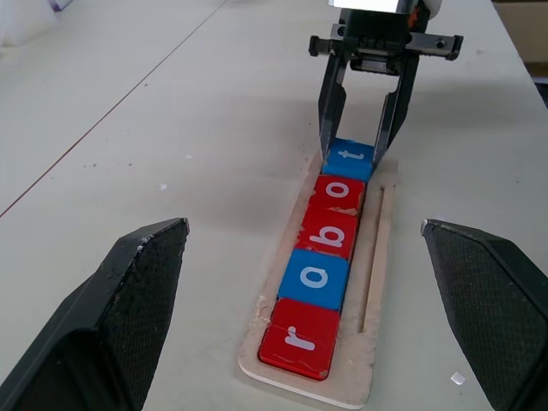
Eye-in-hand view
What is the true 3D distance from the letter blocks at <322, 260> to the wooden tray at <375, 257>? 31 millimeters
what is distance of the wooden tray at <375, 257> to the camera 190 millimeters
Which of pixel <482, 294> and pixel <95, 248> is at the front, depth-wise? pixel <482, 294>
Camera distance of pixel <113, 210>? 228 millimeters
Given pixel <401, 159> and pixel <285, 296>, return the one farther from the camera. pixel <401, 159>
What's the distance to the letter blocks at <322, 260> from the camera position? 185 millimeters
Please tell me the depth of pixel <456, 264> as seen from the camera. 85 millimeters
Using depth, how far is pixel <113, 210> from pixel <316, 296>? 147 millimeters
